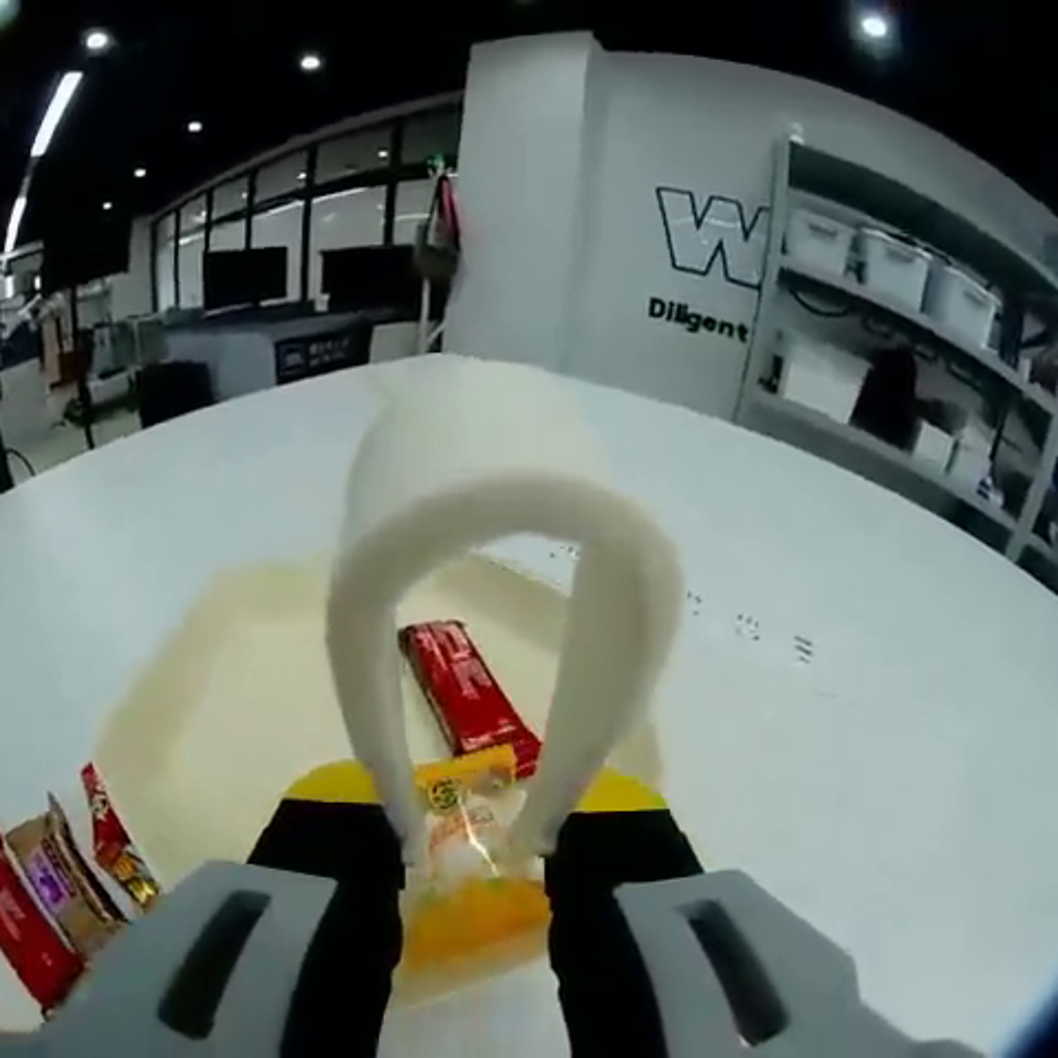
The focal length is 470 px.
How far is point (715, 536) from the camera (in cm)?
35.1
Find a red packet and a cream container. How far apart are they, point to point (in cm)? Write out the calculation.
Red packet: pixel (472, 686), depth ≈ 18.4 cm
Cream container: pixel (210, 706), depth ≈ 17.0 cm
Gap in the image plane ≈ 11.3 cm
Depth gap = 18.4 − 17.0 = 1.4 cm
Total distance = √(gap in the image plane² + depth gap²) = √(11.3² + 1.4²) = 11.4 cm
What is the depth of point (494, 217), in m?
1.954
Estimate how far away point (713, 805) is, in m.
0.155
